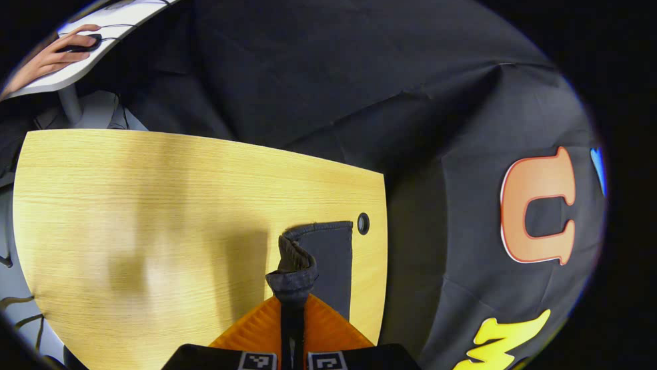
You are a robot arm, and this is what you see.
camera-to-surface at (164, 239) distance - 7.1in
camera-nearest of the surface at (325, 73) and the desk at (138, 232) - The desk at (138, 232)
the surface at (164, 239) → the desk at (138, 232) length - 1.3in
